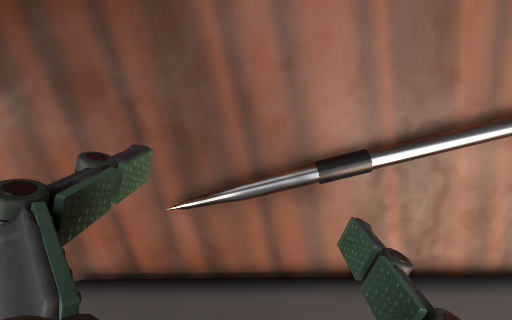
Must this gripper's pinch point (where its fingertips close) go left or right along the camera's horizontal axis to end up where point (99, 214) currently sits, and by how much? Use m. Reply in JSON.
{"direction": "left", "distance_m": 0.070}

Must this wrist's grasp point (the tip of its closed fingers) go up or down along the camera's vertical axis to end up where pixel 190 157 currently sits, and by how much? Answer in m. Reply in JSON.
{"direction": "up", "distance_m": 0.029}

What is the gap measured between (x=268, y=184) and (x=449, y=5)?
177 mm

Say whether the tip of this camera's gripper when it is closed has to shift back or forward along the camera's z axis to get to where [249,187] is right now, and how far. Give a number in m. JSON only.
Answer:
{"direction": "forward", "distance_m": 0.028}

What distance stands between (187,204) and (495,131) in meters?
0.238

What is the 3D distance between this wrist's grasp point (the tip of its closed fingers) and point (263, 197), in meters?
0.047

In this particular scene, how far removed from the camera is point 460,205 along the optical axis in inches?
8.39

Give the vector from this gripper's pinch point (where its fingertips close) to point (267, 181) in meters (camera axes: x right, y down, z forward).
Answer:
(0.013, -0.010, 0.027)

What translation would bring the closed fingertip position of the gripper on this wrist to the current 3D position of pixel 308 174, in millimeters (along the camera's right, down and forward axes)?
(44, -16, 23)

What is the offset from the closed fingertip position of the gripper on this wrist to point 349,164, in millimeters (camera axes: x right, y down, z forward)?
(74, -23, 19)

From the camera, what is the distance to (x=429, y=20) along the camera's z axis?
17.3cm

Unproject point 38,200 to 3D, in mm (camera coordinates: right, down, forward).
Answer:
(-72, 13, 83)

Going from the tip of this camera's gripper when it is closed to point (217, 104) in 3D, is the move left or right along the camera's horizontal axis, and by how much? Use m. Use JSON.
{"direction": "left", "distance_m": 0.026}

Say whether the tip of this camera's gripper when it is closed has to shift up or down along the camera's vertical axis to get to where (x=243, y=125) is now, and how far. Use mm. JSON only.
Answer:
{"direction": "up", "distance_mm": 54}

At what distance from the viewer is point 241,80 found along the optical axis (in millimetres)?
186

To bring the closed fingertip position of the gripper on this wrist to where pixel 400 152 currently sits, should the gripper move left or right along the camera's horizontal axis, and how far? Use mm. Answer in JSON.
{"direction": "right", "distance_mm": 112}

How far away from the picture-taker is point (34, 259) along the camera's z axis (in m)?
0.064

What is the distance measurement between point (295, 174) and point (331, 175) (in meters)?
0.027

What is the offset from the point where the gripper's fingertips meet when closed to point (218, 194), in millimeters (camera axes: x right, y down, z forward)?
(-26, 1, 32)

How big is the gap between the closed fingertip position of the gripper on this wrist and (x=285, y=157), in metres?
0.053
